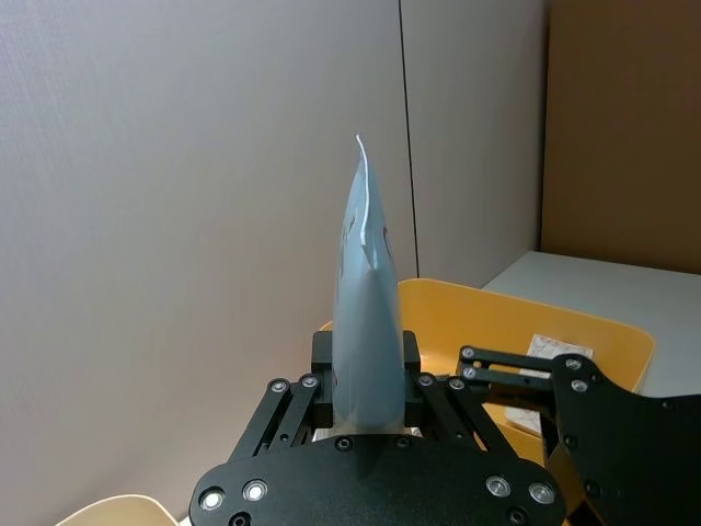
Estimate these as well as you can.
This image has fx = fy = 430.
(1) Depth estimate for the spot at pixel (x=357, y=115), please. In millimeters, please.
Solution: 503 mm
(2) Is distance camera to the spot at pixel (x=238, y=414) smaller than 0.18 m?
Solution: No
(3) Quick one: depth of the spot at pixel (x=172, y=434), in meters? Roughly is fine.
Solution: 0.40 m
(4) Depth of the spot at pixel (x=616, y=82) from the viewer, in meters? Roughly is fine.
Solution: 0.76 m
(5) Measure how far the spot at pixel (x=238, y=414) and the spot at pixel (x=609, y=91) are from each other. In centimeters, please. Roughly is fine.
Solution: 82 cm
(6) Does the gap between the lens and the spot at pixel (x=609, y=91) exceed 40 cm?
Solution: Yes
